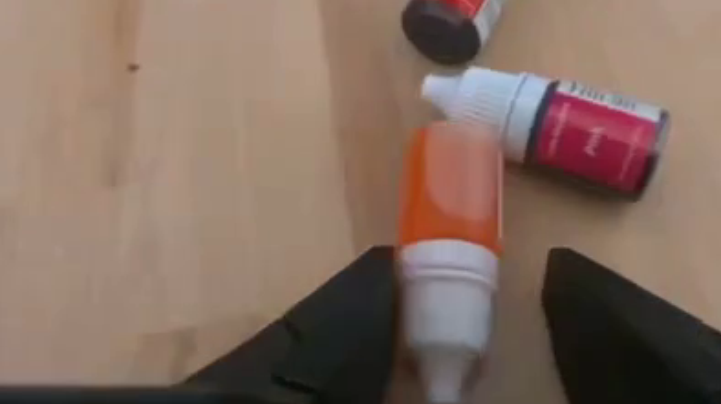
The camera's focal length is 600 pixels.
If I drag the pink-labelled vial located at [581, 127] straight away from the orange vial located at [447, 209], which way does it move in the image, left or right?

Right.

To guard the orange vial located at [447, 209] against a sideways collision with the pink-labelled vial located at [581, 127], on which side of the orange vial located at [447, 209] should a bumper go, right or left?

Right.

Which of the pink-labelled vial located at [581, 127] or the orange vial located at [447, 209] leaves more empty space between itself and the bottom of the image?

The pink-labelled vial.

